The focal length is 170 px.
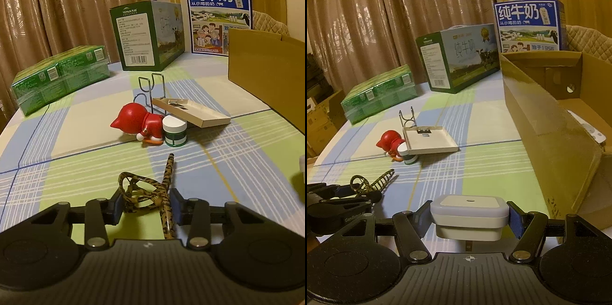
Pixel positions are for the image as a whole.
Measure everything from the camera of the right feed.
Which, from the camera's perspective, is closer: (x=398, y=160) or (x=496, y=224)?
(x=496, y=224)

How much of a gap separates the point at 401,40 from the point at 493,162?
4.588ft

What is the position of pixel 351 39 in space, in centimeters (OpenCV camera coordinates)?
(-102.8, -107.2, 115.7)

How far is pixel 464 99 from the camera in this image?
0.47 metres

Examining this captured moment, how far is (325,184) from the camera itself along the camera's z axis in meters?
0.21

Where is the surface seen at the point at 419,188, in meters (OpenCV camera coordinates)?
(-0.062, 0.054, 0.259)

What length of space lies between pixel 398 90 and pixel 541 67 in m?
0.43

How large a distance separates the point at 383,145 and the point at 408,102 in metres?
0.28

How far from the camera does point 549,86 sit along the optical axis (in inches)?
13.93

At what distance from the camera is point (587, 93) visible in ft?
1.07

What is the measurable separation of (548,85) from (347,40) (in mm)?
1756

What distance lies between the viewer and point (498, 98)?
43.5cm

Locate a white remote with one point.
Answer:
[587, 129]

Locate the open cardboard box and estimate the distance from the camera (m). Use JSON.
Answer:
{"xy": [552, 131], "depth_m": 0.138}

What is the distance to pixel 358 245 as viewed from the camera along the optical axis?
55 mm

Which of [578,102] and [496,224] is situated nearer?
[496,224]

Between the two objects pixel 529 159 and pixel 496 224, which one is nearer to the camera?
pixel 496 224

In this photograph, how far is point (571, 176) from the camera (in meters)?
0.11

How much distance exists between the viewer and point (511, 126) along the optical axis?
1.094 feet
